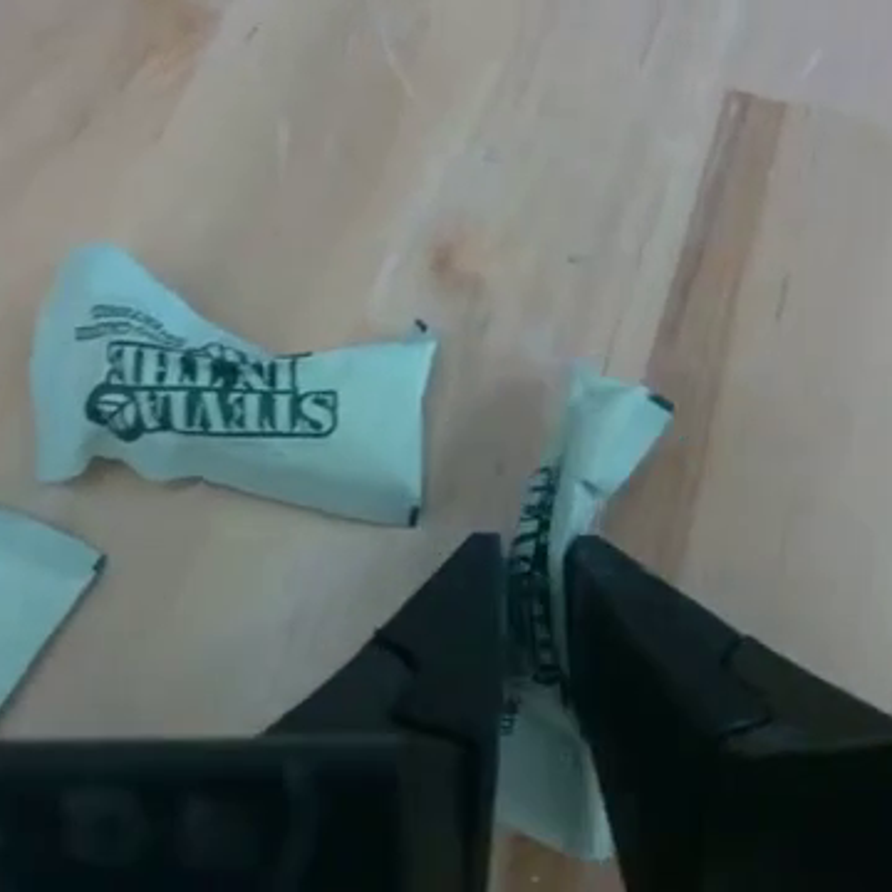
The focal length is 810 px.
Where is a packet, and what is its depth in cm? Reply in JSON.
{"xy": [296, 429], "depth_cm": 10.8}
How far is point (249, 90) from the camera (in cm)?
13.4
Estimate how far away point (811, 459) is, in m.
0.115
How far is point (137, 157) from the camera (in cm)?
13.0
